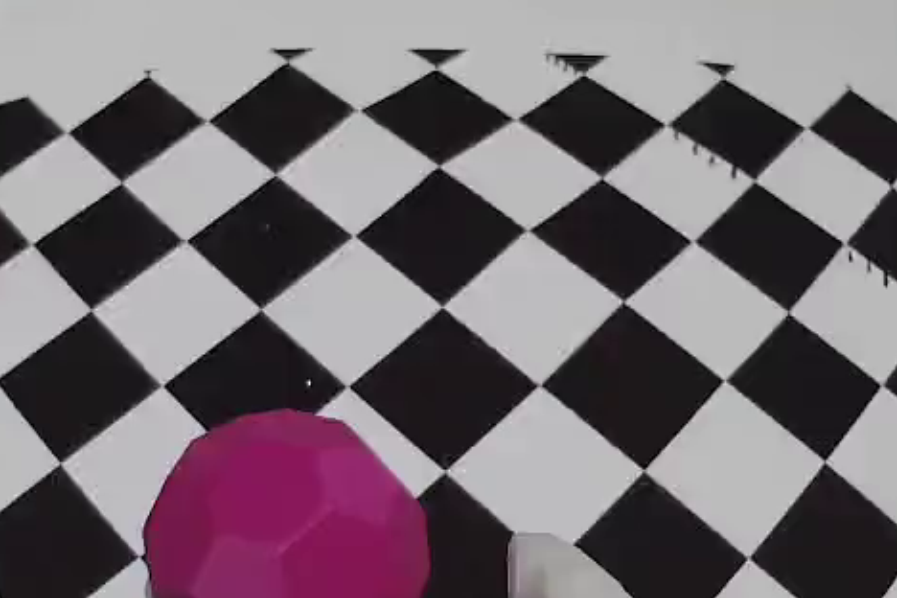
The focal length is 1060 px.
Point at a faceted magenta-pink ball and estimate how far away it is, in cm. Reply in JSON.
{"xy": [286, 537], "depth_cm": 10.8}
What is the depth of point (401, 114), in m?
0.18
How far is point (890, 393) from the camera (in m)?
0.15
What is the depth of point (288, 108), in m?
0.19
